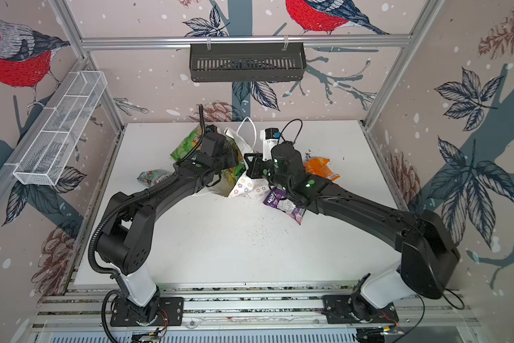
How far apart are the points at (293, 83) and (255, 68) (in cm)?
18.4
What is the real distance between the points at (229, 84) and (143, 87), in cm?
37.5
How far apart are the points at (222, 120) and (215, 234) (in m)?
0.563
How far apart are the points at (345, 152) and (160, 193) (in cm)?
86.8
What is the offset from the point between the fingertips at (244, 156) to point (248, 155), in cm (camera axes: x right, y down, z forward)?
1.3, -0.2, -2.7
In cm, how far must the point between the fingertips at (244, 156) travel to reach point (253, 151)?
3.8
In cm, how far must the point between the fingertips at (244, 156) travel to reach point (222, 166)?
8.0
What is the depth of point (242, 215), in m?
0.941
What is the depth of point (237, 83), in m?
1.114
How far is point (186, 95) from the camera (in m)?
1.162
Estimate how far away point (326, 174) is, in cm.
97.6
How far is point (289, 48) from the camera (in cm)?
94.0
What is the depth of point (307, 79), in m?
1.082
